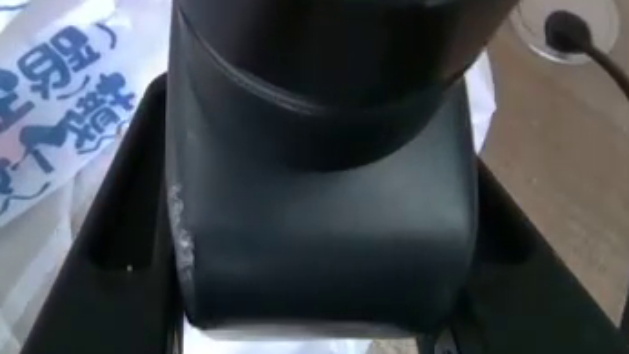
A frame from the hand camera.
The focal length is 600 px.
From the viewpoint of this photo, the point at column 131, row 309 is 0.075 m away.
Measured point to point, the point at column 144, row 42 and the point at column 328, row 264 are 0.212 m apart.
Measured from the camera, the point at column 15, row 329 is 0.223 m away.
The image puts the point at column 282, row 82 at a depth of 0.053 m.
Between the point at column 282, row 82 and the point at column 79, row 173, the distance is 0.213 m.
